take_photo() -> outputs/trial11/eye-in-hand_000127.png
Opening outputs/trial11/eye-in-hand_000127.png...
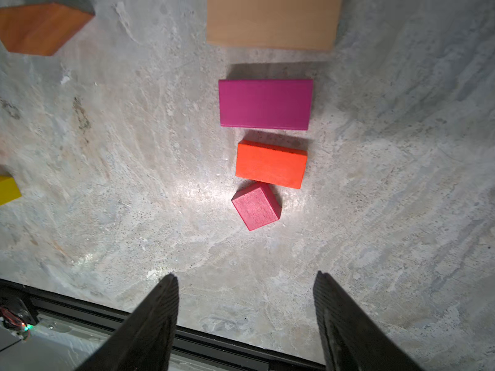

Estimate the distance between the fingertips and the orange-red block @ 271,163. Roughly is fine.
about 9 cm
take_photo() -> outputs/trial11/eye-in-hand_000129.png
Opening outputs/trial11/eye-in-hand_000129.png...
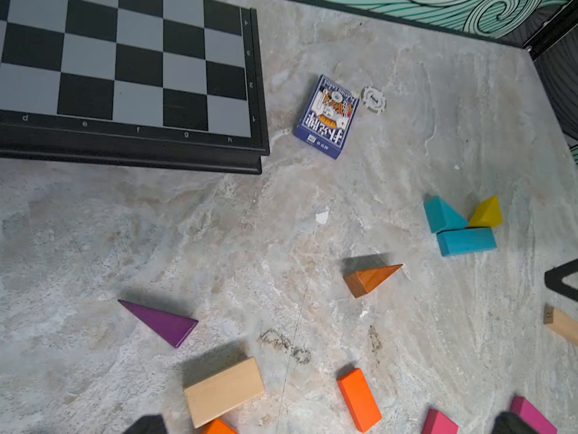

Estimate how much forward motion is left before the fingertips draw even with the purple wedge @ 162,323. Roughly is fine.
about 15 cm
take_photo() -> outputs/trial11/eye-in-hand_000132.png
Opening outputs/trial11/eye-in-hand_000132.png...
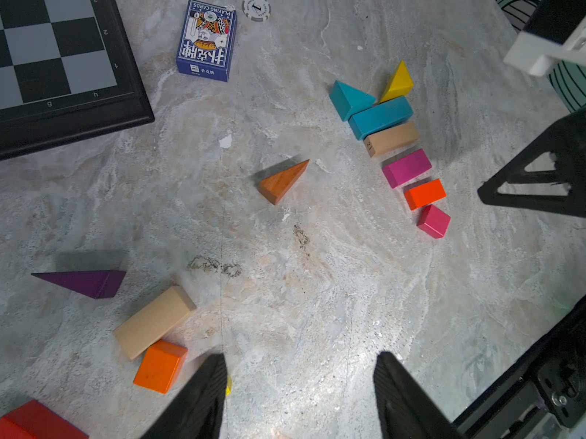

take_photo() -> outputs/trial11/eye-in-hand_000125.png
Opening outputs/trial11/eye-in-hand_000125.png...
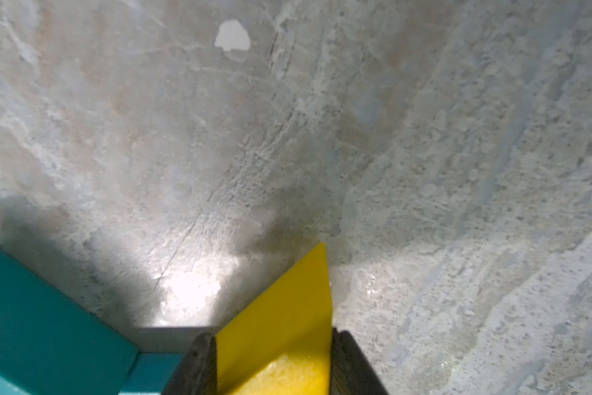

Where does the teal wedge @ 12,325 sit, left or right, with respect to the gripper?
left
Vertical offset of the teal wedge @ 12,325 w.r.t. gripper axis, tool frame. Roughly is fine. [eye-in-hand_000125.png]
up: 1 cm
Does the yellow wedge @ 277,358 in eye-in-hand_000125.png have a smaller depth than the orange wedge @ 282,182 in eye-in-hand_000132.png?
yes
